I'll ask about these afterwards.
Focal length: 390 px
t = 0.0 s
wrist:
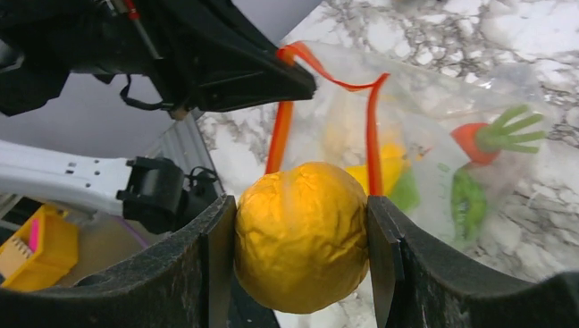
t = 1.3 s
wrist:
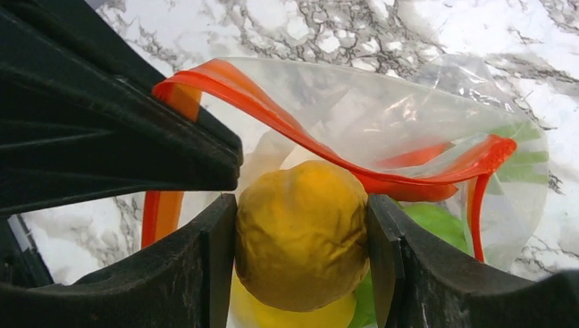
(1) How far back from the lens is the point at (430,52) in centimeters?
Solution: 36.9 centimetres.
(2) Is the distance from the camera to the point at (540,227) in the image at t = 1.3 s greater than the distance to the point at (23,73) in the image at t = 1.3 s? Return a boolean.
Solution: True
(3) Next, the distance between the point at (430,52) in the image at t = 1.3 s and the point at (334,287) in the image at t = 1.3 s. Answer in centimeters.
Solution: 30.9 centimetres.
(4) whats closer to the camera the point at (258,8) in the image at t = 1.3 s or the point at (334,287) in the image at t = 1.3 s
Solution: The point at (334,287) in the image at t = 1.3 s.
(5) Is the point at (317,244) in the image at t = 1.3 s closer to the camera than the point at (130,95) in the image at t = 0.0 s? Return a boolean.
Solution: True
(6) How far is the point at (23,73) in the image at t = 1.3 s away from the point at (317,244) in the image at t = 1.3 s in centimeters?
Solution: 8.8 centimetres.
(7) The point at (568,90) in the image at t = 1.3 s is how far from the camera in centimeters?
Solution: 31.8 centimetres.
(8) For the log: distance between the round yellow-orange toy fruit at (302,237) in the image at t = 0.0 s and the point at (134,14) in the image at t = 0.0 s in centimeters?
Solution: 18.3 centimetres.
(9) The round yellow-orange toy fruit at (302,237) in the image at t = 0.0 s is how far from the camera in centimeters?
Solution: 12.4 centimetres.
